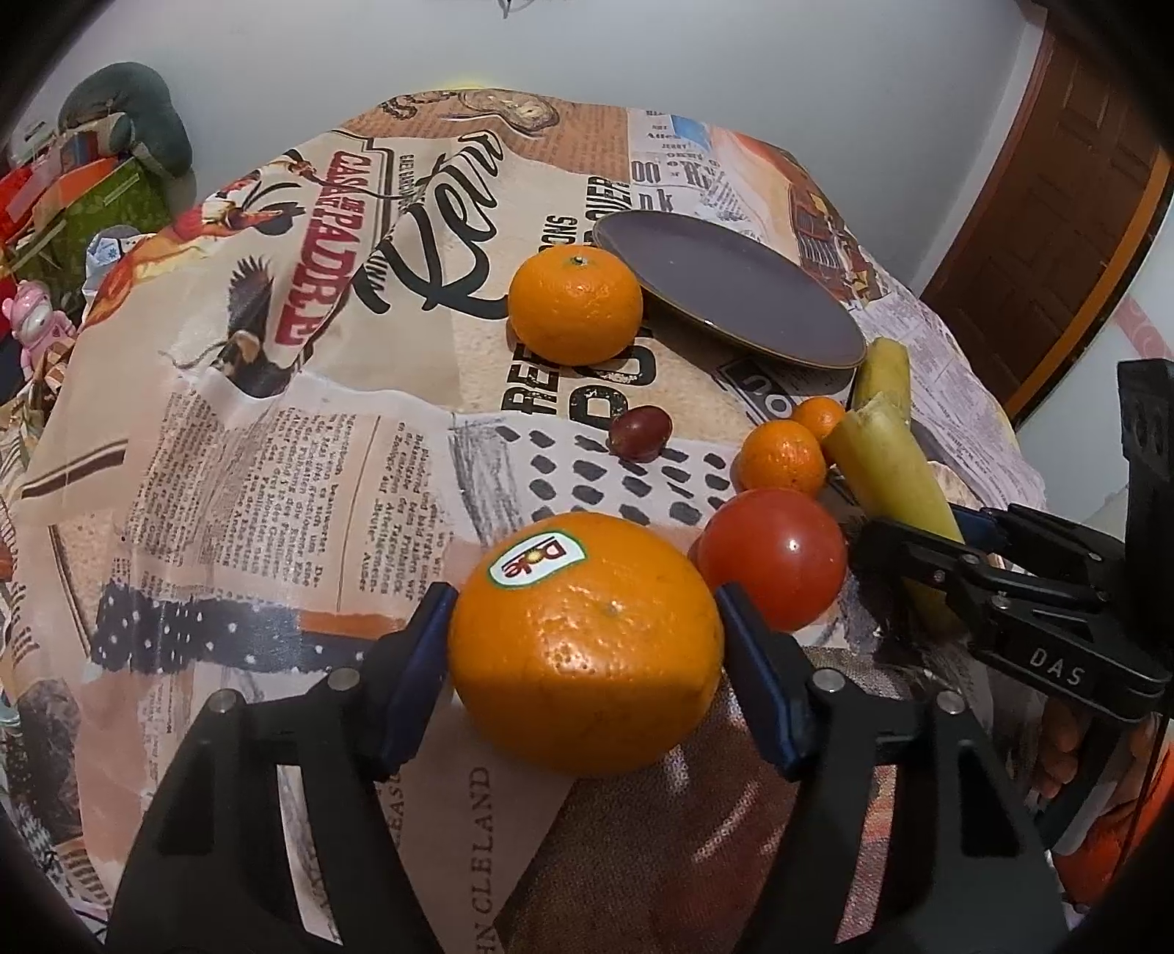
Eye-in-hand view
Once the image is turned upside down by a half-turn rotation, is the big orange seen at (587, 660) on the left or right of the red tomato seen at (773, 557)?
right
If the gripper ignored the item closer to the image's top edge, which of the red tomato seen at (773, 557) or the smaller orange seen at (577, 304) would it pick?
the red tomato
Say someone nudges the red tomato seen at (773, 557) straight toward the middle of the picture. Would it slide right or left?
left
Moving straight from the camera at a steady speed, which of the big orange seen at (587, 660) or the smaller orange seen at (577, 304) would be reached later?
the smaller orange
If the red tomato seen at (773, 557) were moved to exactly where the big orange seen at (587, 660) is, would it look bigger in the photo?
yes
